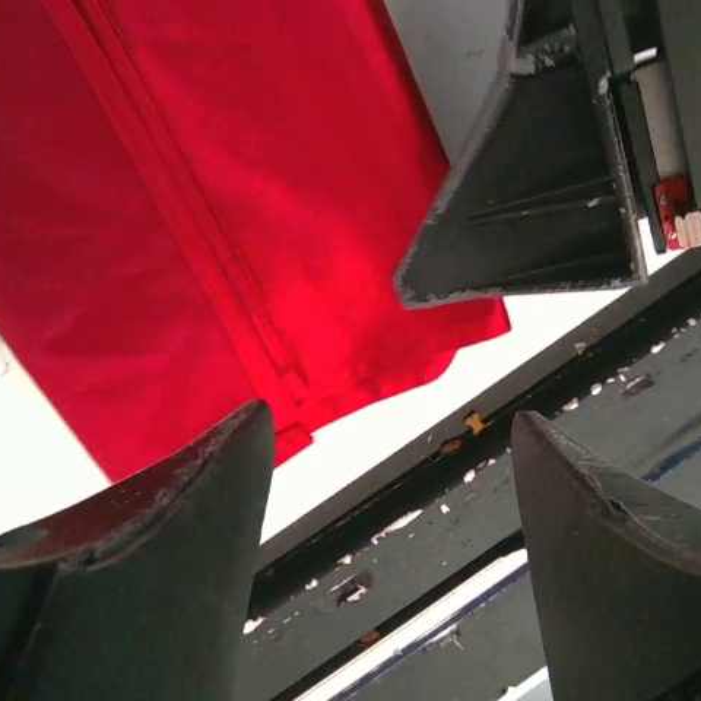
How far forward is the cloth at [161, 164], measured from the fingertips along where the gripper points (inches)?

3.7 in

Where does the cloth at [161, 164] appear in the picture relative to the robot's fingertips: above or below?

Above

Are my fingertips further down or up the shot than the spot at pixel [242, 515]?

Up

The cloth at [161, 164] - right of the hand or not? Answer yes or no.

No

